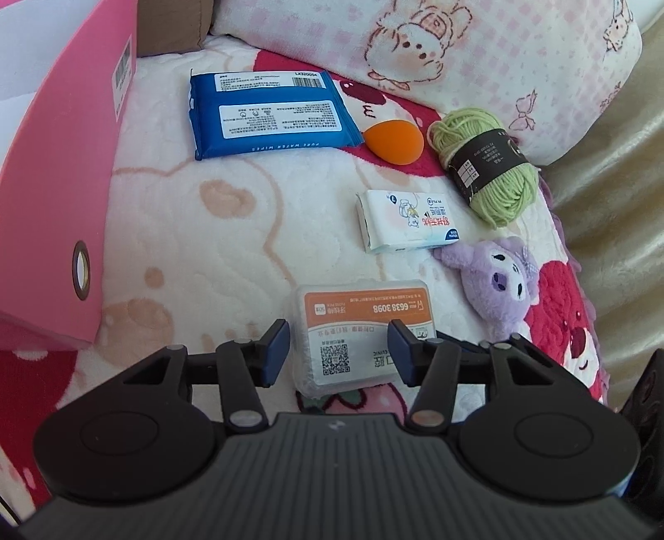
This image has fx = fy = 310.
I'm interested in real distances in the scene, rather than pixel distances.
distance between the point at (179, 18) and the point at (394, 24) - 198mm
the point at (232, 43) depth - 241mm
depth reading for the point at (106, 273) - 138mm
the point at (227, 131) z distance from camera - 188mm
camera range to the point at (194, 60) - 216mm
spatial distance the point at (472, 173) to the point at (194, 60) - 273mm
